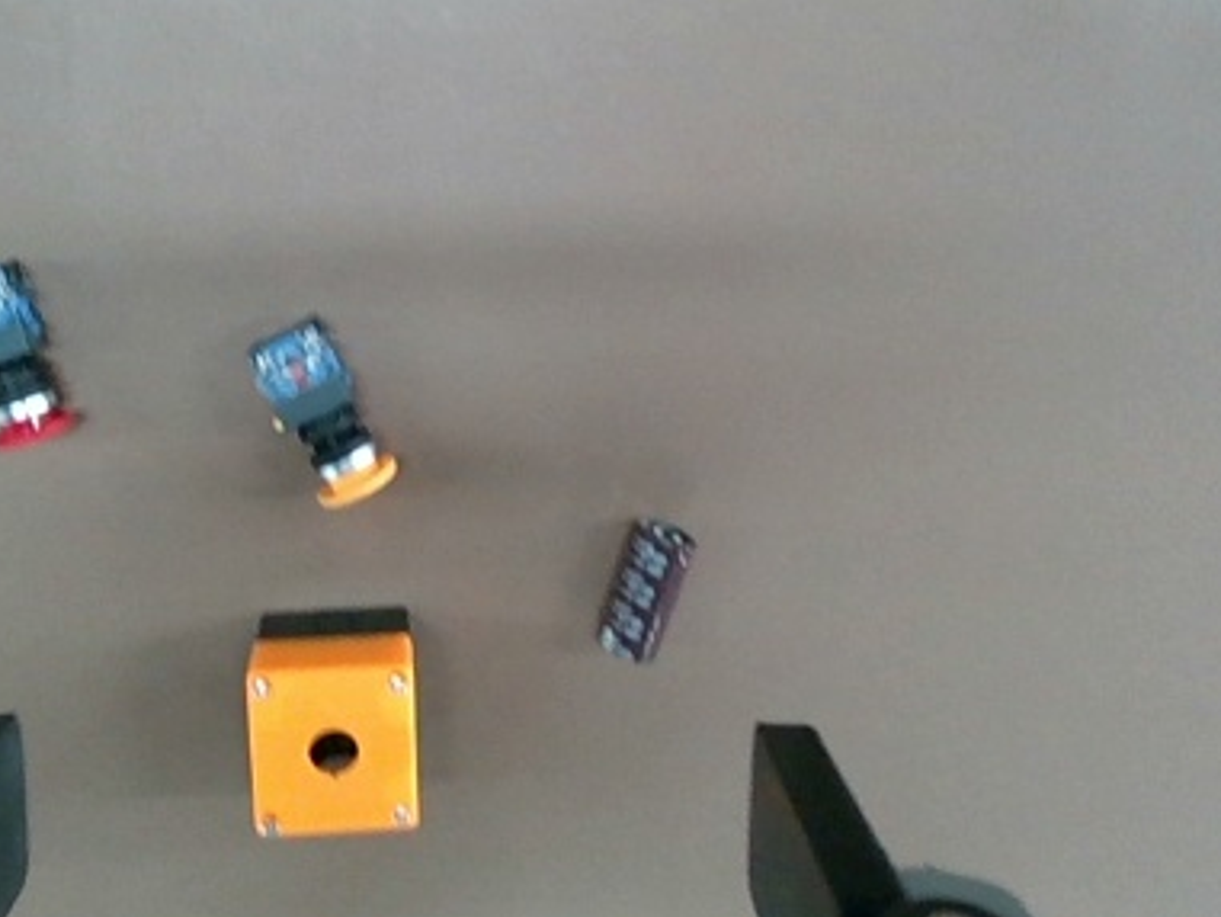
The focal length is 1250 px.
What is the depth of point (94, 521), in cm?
57.6
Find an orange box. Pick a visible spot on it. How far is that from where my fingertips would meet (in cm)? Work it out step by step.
Where the fingertips would meet: at (400, 755), depth ~ 16.4 cm
Orange box: at (334, 668), depth ~ 53.6 cm
Forward = object depth - fingertip depth = 53.6 - 16.4 = 37.2 cm
Right of the fingertips ~ -5.3 cm
Down from the fingertips ~ 9.8 cm
Straight-line distance = sqrt(forward**2 + right**2 + down**2) = sqrt(37.2**2 + (-5.3)**2 + 9.8**2) = 38.8 cm
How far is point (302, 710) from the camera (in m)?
0.537
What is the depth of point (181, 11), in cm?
53.7
